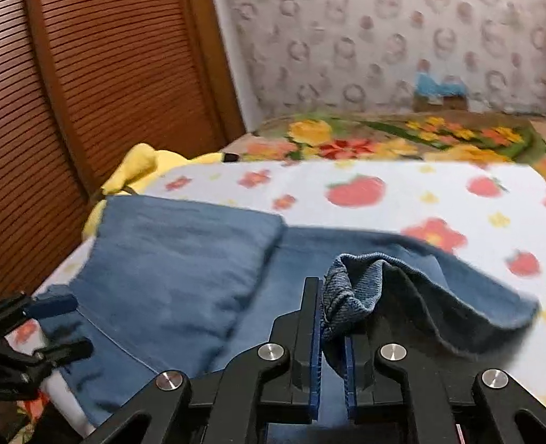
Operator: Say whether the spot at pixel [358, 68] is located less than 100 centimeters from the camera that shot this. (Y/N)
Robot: N
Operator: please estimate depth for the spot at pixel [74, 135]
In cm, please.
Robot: 87.5 centimeters
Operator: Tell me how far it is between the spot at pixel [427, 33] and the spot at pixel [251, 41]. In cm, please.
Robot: 115.1 centimeters
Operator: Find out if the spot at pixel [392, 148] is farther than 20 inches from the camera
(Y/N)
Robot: Y
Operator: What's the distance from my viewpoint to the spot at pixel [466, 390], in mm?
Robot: 63 millimeters
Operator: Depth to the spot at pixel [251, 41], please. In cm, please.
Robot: 203.5 centimeters
